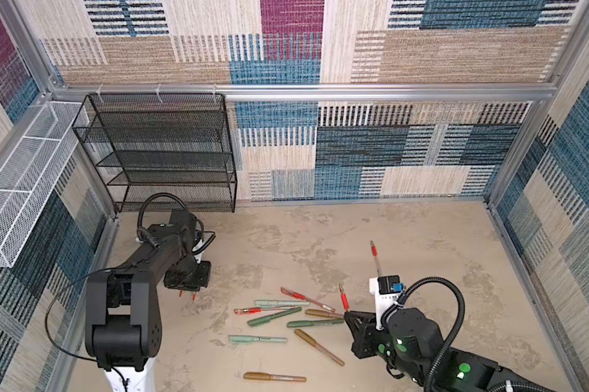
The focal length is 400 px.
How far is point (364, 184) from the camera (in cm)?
123.1
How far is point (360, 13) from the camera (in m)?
0.838
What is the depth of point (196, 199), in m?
1.240
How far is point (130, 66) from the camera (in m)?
0.920
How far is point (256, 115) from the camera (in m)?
1.041
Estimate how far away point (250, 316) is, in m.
0.997
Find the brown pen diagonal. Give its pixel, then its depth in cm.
(314, 343), 92.8 cm
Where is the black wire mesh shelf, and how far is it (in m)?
(153, 152), 1.111 m
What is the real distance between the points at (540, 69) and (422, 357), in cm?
79.2
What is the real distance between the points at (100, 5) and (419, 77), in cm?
71.9
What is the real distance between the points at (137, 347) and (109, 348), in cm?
4.1
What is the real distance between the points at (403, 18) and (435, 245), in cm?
58.1
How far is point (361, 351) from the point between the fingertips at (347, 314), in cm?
11.0
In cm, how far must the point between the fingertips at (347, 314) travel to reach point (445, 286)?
20.9
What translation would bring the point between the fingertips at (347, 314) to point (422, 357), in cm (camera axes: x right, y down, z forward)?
8.2, 2.7, -19.9
